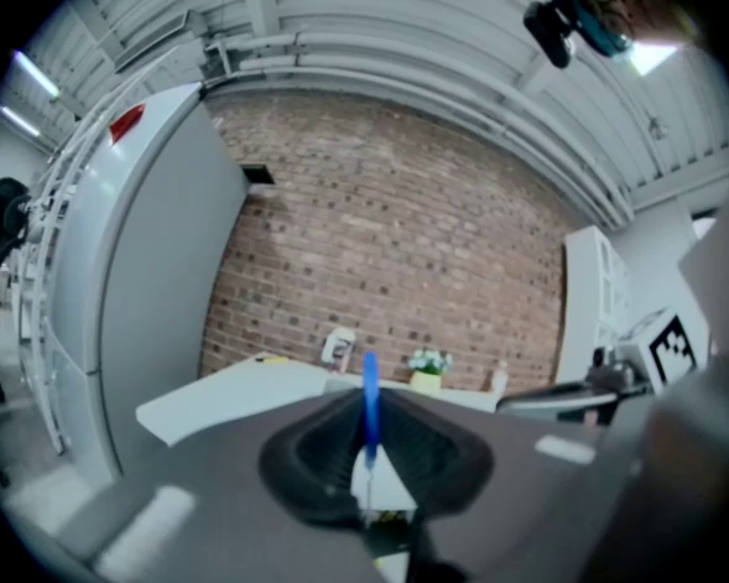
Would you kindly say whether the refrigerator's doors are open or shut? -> The refrigerator's doors appear to be shut.
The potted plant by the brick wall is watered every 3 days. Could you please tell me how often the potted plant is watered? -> Every 3 days
Who's closer to the camera, the spot at 369,392 or the spot at pixel 513,171? -> The spot at 369,392.
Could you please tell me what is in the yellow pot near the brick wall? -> A plant with pale flowers
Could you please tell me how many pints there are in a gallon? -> There are 8 pints in a gallon.
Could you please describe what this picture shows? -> A wide-angle view past dark gripper fingers shows a room with a brick wall, a large grey appliance, a white counter with a few items on it, and white pipes along the ceiling.
